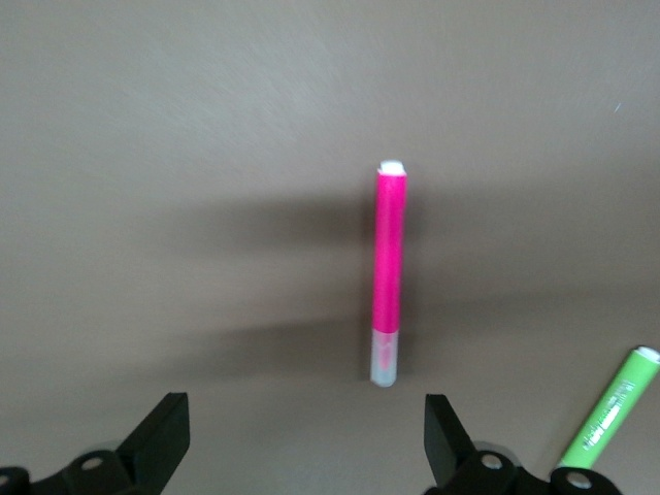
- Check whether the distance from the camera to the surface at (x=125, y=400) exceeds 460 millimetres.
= no
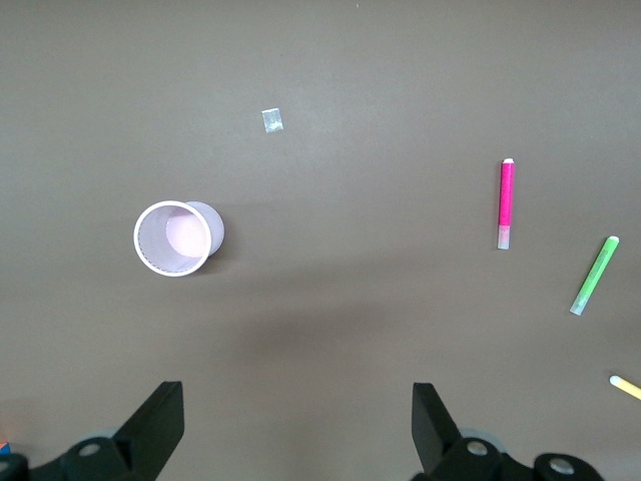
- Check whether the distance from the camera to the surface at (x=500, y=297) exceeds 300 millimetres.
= yes
